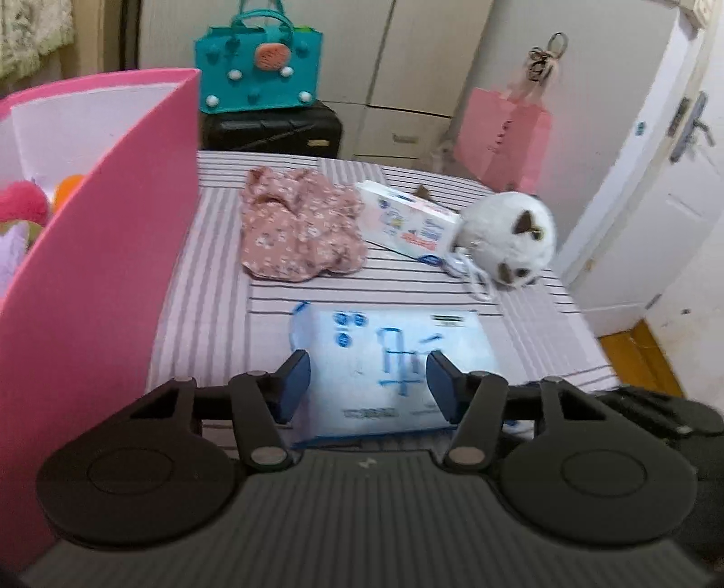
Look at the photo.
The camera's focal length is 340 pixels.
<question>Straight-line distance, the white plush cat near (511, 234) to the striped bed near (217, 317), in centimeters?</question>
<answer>20.1 cm.</answer>
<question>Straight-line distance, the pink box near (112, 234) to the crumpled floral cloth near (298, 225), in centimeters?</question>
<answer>12.1 cm.</answer>
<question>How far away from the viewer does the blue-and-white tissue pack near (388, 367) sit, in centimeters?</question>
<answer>15.7 cm.</answer>
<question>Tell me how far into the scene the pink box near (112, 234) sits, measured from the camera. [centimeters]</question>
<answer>10.5 cm.</answer>
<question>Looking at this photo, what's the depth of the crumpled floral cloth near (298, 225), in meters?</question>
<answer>0.210 m.</answer>
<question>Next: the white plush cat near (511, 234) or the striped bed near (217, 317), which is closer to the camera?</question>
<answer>The striped bed.</answer>
